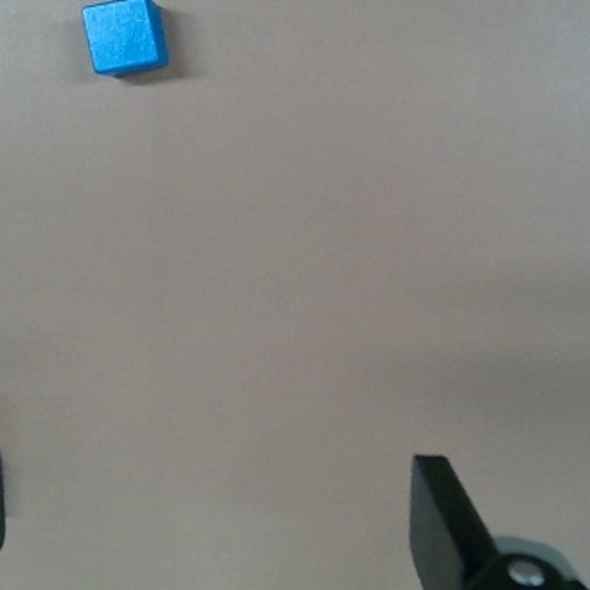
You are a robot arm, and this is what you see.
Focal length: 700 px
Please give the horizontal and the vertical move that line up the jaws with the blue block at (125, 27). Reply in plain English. The offset is 84 mm to the left and 158 mm up.
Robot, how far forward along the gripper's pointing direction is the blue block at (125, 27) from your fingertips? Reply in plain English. About 363 mm.
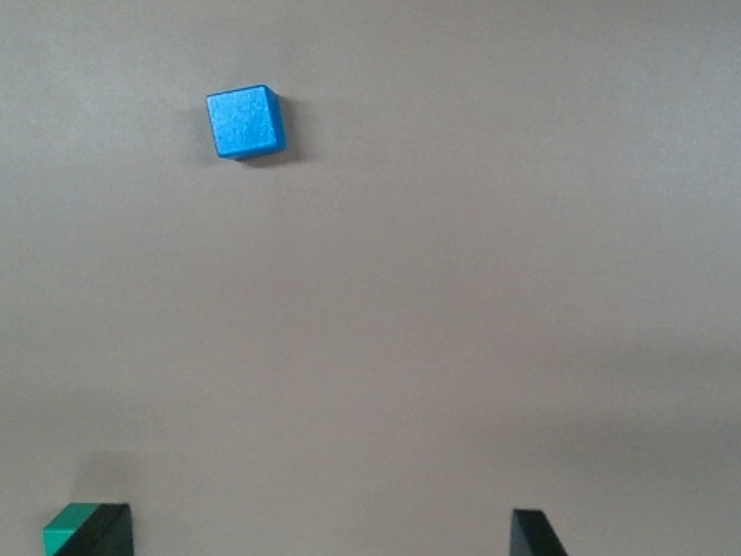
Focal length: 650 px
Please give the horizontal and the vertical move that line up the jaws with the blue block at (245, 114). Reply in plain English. The offset is 84 mm to the left and 158 mm up.
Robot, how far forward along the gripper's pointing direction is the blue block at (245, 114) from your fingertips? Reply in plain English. About 363 mm.
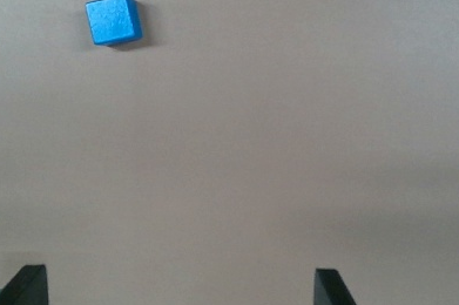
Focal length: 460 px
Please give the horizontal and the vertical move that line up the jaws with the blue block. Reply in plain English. The offset is 103 mm to the left and 130 mm up.
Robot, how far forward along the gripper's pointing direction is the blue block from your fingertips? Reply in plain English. About 371 mm.
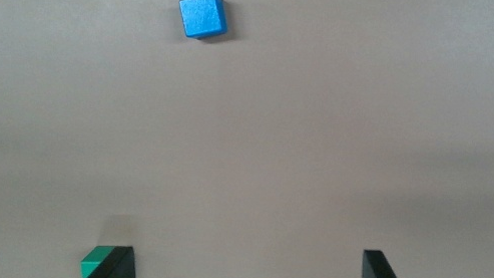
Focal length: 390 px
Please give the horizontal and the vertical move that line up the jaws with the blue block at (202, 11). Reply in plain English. The offset is 84 mm to the left and 158 mm up.
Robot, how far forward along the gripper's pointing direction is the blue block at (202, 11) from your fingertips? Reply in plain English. About 363 mm.
